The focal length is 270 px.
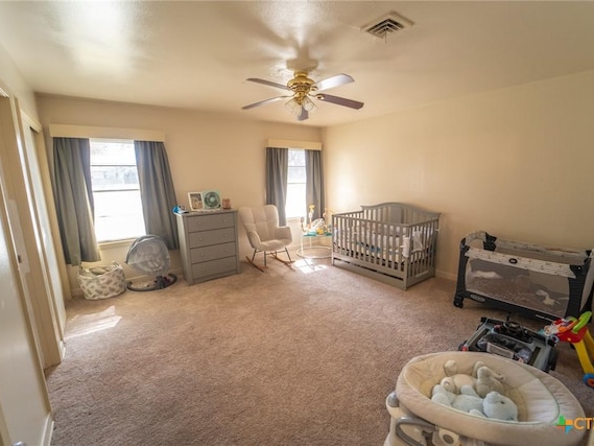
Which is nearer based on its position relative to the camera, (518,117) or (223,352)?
(223,352)

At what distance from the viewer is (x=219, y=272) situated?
387 cm

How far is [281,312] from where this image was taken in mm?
2818

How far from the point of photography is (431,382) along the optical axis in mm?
1458

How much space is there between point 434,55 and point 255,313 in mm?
2777

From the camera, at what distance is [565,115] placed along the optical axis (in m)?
2.46

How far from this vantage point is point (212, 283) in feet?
12.1

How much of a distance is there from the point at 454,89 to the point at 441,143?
0.73 meters

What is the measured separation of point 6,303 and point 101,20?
5.20 ft

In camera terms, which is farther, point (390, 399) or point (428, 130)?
point (428, 130)

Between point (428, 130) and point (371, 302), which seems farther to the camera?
point (428, 130)

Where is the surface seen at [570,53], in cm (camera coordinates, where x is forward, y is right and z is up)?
(197, 208, 129)

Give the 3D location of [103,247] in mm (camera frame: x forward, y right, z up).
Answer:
(3575, -2430, -304)

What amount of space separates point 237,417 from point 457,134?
3.63 m

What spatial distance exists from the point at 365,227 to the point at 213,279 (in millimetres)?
2216

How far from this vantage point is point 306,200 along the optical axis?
5227 millimetres

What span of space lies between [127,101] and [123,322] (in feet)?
8.37

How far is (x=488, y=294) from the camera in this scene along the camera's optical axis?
2.58 metres

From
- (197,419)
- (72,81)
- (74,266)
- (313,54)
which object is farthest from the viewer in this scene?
(74,266)

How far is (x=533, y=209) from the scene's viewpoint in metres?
2.74

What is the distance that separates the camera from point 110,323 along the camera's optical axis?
278 cm

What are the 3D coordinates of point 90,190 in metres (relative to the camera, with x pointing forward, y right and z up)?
(3.39, -2.46, 0.39)

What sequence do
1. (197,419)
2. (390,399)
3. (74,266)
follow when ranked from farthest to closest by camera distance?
(74,266)
(197,419)
(390,399)
